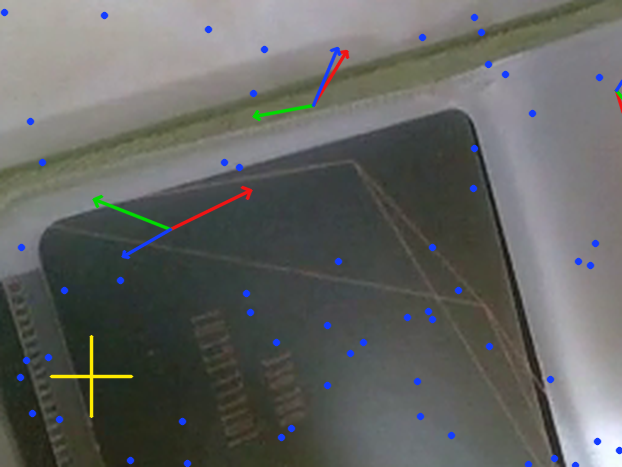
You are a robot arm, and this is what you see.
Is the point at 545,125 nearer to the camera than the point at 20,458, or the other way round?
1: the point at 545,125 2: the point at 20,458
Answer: 2
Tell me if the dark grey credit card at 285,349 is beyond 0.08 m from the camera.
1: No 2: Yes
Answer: 2
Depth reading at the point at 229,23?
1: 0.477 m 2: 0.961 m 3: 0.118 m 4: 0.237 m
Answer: 3
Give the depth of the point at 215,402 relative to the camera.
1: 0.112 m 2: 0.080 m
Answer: 1
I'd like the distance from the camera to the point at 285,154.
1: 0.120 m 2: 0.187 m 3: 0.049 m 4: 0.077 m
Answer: 1
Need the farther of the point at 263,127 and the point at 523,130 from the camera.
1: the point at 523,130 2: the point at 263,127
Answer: 1
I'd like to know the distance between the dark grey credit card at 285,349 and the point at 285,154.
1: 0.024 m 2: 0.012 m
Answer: 1
